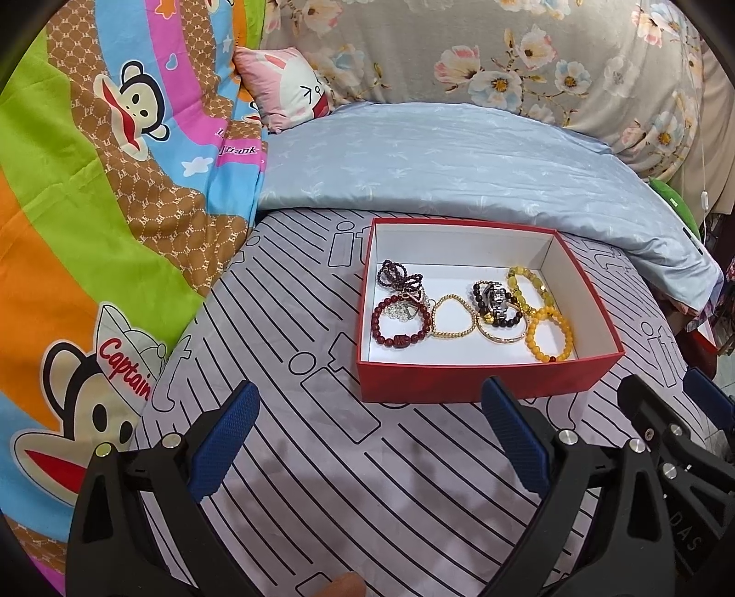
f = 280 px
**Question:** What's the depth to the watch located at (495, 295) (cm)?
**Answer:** 27.5 cm

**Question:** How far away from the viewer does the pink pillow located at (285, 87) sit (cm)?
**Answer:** 68.5 cm

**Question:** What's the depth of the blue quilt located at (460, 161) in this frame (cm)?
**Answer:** 51.0 cm

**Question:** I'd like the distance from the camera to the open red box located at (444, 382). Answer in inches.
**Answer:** 7.5 in

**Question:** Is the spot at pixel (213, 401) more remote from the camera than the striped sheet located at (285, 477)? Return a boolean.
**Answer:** true

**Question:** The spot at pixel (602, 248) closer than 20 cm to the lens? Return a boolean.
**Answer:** false

